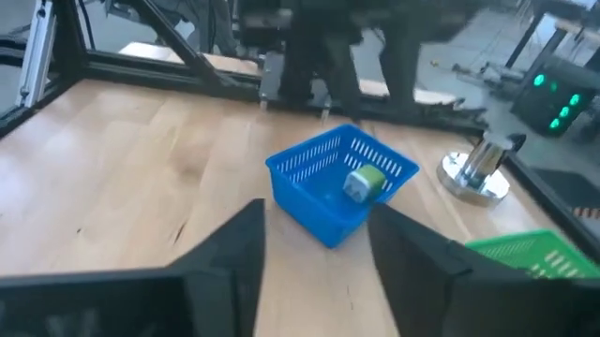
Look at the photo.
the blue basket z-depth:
40.0 cm
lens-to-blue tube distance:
not in frame
